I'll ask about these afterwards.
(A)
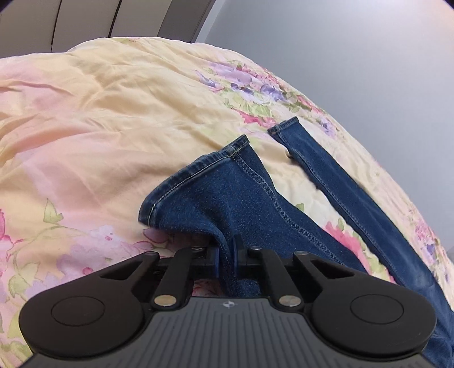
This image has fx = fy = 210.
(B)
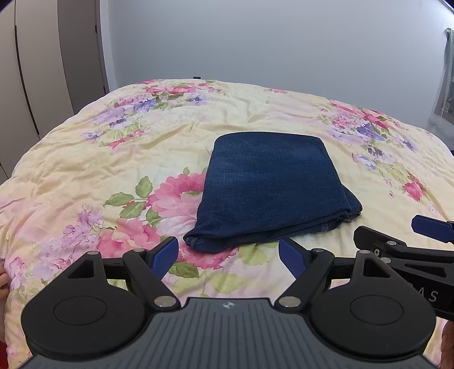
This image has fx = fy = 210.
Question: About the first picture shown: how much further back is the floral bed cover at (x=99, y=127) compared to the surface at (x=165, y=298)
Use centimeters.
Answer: roughly 13.1 centimetres

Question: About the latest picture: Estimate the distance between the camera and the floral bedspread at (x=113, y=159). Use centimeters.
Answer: roughly 42.7 centimetres

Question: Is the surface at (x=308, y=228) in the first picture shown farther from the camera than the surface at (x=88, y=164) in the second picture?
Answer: nope

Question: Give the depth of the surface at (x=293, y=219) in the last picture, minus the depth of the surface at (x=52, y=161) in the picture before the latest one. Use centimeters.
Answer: 16.7 centimetres

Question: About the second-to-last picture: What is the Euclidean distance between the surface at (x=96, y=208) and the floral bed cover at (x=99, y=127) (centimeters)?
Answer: roughly 10.1 centimetres

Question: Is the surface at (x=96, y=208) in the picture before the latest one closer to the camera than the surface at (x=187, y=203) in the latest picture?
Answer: yep

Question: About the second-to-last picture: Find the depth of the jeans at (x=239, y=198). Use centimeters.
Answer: roughly 19.9 centimetres

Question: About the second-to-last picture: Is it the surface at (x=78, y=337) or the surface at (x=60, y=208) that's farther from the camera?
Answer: the surface at (x=60, y=208)

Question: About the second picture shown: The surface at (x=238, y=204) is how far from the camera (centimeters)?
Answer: roughly 32.7 centimetres

